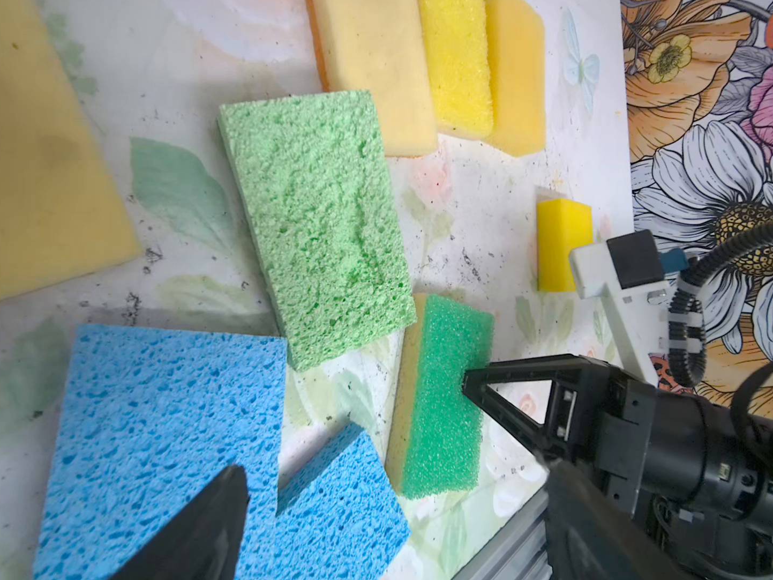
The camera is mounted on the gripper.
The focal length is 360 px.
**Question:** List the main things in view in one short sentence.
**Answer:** There are several sponges, a black robotic gripper, a white mechanical part, dark cables, a leaf-patterned surface and a floral print.

**Question:** Before I pick it up, is the light green sponge at (322, 222) wider than 5 cm?
**Answer:** yes

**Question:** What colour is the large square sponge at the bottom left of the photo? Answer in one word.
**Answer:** Blue

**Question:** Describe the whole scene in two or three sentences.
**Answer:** Several sponges in blue, green, yellow and tan lie on a pale surface with a faded leaf and butterfly pattern. A black robotic gripper reaches in from the right, with its tip at a two-layered green and tan sponge. Bold floral artwork with orange and white flowers shows at the upper right.

